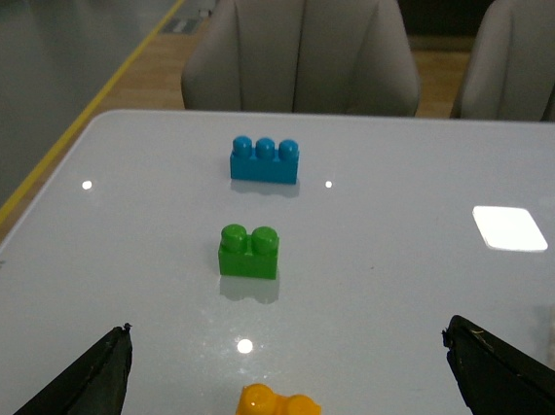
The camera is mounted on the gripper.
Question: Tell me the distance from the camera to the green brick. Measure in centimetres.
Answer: 42.2 centimeters.

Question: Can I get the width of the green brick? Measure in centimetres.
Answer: 6.4 centimeters.

